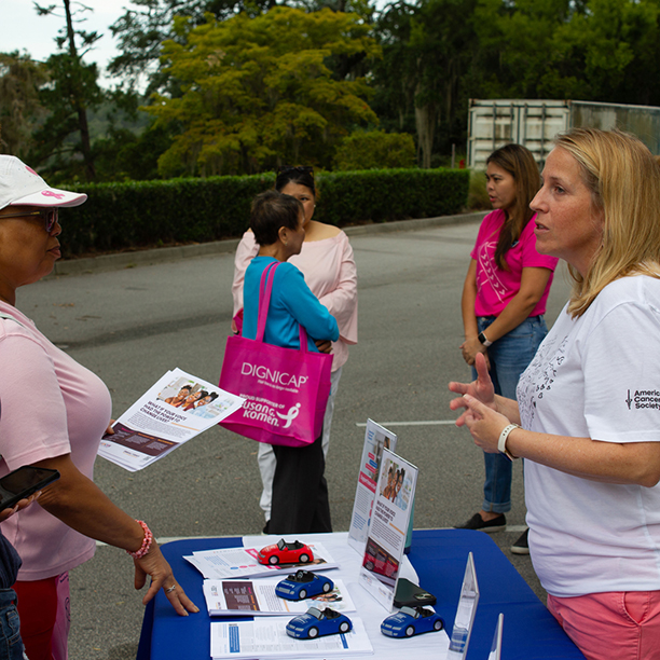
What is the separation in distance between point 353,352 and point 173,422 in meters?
5.93

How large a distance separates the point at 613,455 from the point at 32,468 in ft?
4.30

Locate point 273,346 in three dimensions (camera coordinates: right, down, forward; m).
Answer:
(-0.27, 0.08, 3.46)

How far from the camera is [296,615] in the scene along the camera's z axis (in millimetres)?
2018

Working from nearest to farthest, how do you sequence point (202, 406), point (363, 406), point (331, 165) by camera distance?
1. point (202, 406)
2. point (363, 406)
3. point (331, 165)

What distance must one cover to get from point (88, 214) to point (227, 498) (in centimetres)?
1108

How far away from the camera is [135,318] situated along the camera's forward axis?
10.1 metres

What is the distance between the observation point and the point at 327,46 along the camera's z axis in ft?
86.1

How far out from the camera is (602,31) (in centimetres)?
4022

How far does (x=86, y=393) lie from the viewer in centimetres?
198

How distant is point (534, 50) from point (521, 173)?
44156 millimetres

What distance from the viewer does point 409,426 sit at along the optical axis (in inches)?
239

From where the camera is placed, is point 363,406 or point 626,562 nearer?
point 626,562

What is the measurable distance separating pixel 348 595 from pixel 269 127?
24.4 m

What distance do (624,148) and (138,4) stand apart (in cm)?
3825

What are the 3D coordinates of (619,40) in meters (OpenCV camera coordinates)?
(16.10, -16.10, 40.56)

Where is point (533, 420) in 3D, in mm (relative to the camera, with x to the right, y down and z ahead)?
(569, 252, 2041)

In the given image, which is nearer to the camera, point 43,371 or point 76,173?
point 43,371

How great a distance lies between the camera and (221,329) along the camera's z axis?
9.37m

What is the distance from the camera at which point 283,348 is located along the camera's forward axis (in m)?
3.45

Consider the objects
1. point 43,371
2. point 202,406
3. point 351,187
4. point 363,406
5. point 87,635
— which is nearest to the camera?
point 43,371

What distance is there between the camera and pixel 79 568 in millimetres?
3963

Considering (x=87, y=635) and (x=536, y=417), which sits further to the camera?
(x=87, y=635)
